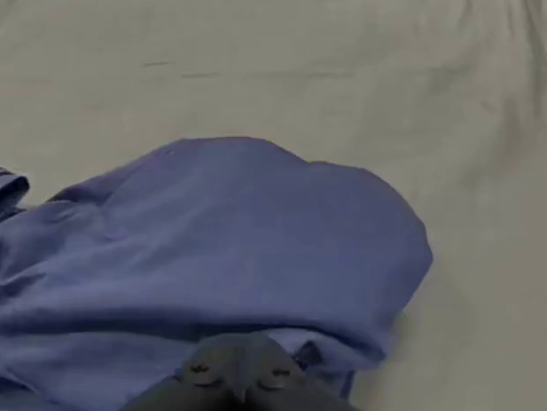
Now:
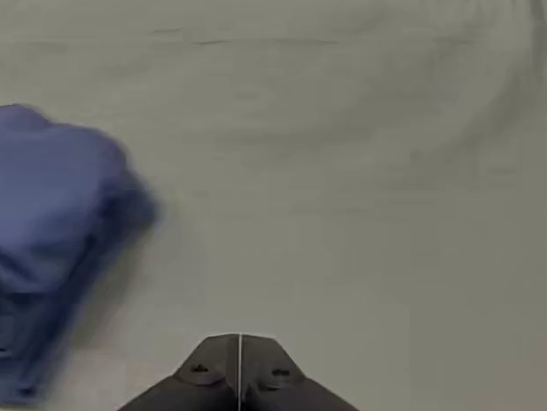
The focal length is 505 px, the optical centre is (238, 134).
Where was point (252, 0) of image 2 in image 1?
[245, 29]
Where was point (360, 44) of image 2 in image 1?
[355, 75]
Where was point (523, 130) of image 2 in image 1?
[520, 161]
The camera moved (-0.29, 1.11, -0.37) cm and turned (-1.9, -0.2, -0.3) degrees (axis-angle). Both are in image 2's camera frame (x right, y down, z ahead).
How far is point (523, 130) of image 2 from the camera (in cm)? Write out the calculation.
Same point in image 1: (520, 161)
Lens distortion: too large to triangulate
Estimated depth ~ 27.1 cm
